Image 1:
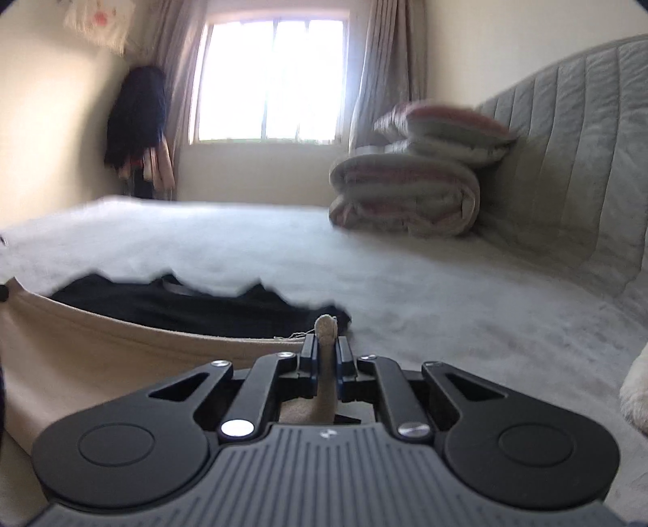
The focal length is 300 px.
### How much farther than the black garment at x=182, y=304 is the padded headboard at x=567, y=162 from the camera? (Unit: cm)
22.3

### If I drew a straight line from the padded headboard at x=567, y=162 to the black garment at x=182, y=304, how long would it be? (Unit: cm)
85.4

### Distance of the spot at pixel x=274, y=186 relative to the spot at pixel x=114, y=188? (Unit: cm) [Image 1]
145.5

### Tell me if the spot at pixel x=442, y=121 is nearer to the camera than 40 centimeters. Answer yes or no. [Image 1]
No

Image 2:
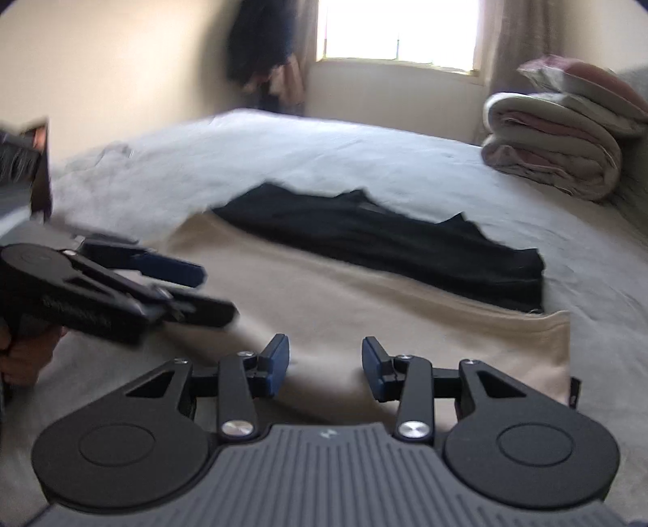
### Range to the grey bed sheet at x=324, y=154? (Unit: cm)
70.4

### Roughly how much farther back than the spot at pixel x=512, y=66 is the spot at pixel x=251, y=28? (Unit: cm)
31.1

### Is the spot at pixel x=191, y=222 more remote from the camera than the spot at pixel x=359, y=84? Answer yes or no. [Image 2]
No

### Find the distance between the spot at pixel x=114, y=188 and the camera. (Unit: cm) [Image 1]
209.4

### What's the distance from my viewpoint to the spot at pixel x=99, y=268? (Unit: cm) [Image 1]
44.0

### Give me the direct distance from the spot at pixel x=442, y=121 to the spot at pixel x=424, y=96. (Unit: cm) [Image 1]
157.9

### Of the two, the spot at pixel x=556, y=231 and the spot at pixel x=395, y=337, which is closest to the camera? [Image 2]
spot at pixel x=395, y=337

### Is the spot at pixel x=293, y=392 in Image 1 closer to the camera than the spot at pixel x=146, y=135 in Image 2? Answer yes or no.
Yes

